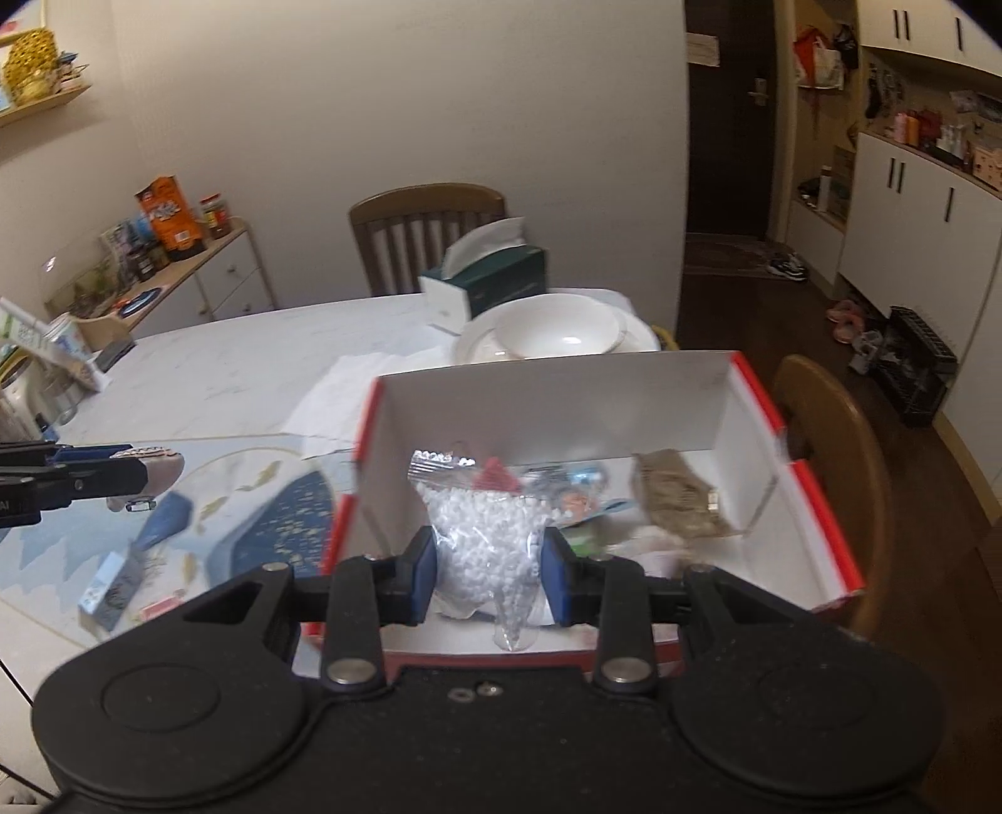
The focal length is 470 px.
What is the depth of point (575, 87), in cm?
92.5
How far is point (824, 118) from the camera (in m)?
1.680
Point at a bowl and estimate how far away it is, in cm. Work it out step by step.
Location: (540, 326)
Edges: (494, 328), (622, 321)
Size in the image = √((622 - 494)² + (328 - 321)²) = 128 px
Real size ≈ 11.6 cm
Depth = focal length · real size / size in the image = 470 · 11.6 / 128 = 42.6 cm
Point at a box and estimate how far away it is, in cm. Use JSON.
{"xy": [513, 272], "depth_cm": 55.6}
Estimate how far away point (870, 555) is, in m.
0.257
